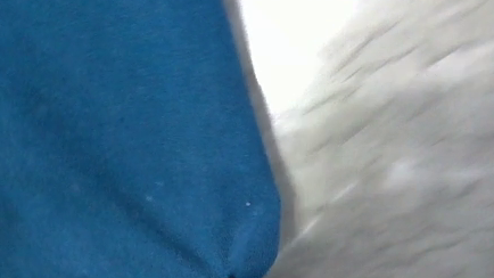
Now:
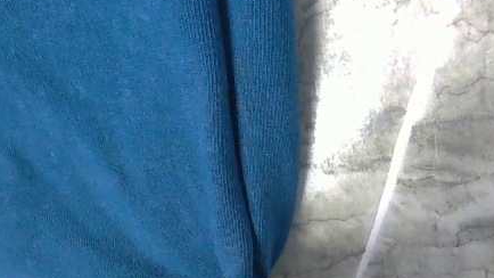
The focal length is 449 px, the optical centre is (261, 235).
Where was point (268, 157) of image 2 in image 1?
moved
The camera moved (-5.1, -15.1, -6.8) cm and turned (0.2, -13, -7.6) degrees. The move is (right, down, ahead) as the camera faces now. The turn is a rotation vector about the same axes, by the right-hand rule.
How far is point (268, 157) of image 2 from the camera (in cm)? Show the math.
In image 1: it moved, so can't triangulate
Estimated depth ≈ 10.7 cm
